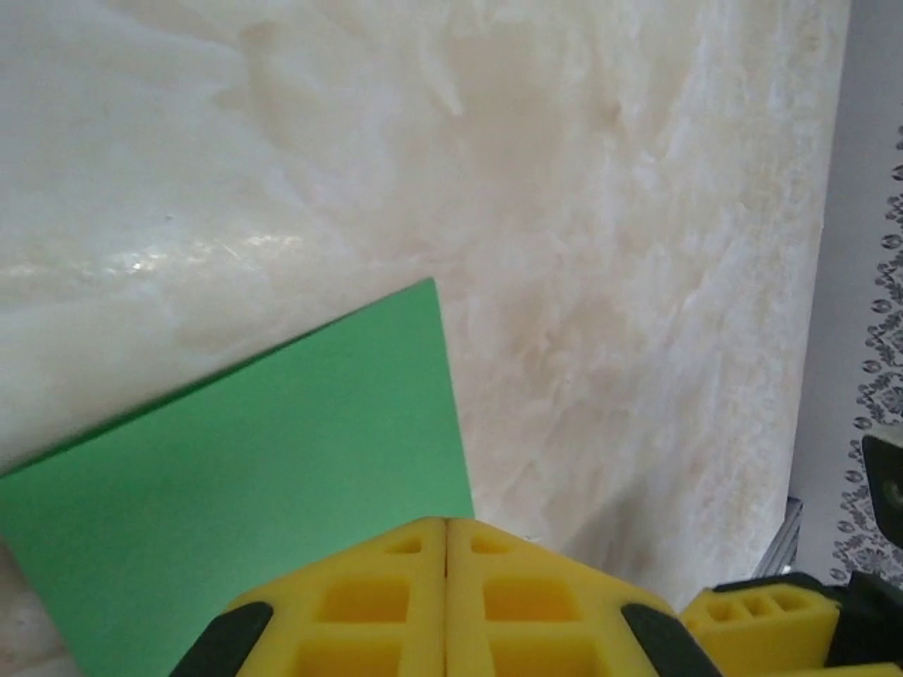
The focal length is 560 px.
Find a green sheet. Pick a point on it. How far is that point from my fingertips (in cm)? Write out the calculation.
Where the fingertips would meet: at (446, 545), depth ≈ 9.4 cm
Green sheet: at (320, 444), depth ≈ 12.4 cm
Ahead = object depth - fingertip depth = 12.4 - 9.4 = 3.0 cm
Right of the fingertips ≈ -2.8 cm
Down from the fingertips ≈ -1.1 cm
Straight-line distance = sqrt(ahead^2 + right^2 + down^2) = sqrt(3.0^2 + (-2.8)^2 + (-1.1)^2) = 4.2 cm
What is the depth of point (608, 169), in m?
0.20
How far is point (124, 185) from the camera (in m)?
0.09
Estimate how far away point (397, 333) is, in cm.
13.6
